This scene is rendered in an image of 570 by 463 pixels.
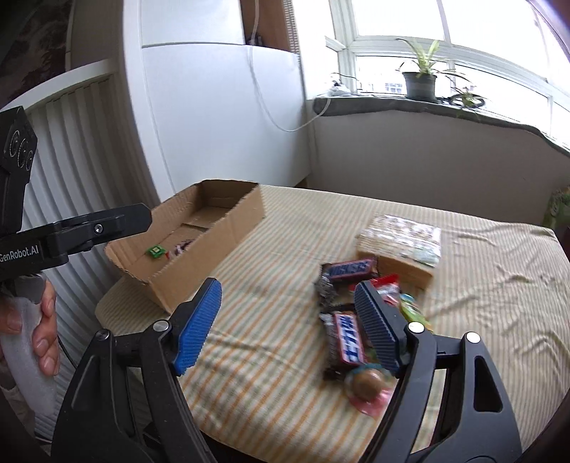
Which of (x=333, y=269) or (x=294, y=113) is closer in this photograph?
(x=333, y=269)

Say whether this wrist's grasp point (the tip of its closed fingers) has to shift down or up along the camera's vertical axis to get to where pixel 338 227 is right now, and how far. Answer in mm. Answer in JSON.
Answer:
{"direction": "up", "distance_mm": 33}

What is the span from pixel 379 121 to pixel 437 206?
376mm

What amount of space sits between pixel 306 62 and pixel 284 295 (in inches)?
33.77

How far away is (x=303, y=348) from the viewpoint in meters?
0.182

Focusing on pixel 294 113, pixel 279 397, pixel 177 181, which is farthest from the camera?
pixel 294 113

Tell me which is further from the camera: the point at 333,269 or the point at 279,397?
the point at 333,269

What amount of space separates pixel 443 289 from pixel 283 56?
30.67 inches

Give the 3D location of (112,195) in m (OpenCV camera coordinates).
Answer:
(-0.394, -0.067, 0.379)

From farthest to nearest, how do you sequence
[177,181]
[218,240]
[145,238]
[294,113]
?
1. [294,113]
2. [177,181]
3. [145,238]
4. [218,240]

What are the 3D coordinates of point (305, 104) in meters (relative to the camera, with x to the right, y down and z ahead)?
(0.074, -0.470, 0.761)

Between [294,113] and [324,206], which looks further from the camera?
[294,113]

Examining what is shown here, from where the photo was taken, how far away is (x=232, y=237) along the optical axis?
0.316 m

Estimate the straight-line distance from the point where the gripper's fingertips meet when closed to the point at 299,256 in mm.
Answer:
170

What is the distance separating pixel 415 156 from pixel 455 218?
0.423 meters

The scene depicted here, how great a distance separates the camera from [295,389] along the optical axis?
0.148 metres

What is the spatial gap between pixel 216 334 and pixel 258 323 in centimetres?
4.6

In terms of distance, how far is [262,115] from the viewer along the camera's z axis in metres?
0.579

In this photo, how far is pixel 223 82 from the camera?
43.0 centimetres

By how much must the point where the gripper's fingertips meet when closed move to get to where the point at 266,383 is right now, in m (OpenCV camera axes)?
(-0.018, 0.101, 0.025)

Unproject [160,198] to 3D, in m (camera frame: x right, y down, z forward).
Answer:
(-0.240, -0.050, 0.368)

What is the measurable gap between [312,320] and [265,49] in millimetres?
705

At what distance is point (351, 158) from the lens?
784 mm

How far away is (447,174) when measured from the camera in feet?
1.970

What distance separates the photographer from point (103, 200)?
363 millimetres

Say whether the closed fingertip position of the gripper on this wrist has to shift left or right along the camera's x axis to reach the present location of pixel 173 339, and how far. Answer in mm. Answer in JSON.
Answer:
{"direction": "left", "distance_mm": 43}

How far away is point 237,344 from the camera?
0.190 m
